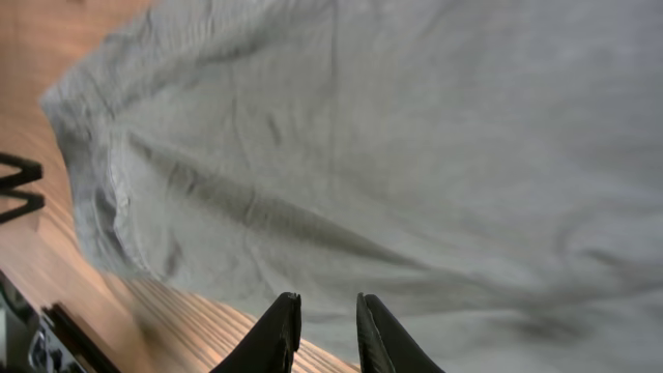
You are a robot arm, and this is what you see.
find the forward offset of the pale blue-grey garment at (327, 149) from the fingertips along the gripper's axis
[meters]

0.138 m.

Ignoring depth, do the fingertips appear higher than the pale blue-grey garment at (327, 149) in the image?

No.

